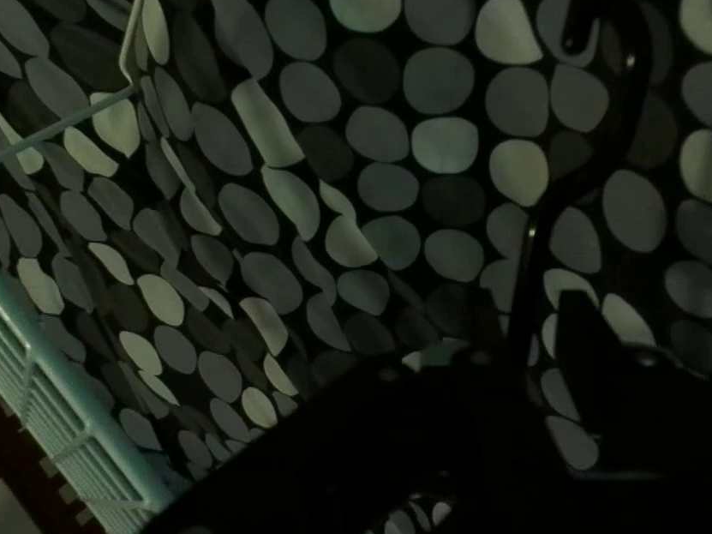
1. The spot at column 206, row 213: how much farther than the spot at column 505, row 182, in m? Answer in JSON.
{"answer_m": 0.176}
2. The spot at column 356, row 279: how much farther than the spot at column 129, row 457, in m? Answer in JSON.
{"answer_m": 0.152}
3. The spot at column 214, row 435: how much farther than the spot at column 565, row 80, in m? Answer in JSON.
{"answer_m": 0.451}
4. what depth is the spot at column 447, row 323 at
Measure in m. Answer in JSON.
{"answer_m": 0.319}
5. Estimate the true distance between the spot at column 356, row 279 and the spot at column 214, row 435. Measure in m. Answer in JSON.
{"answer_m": 0.402}
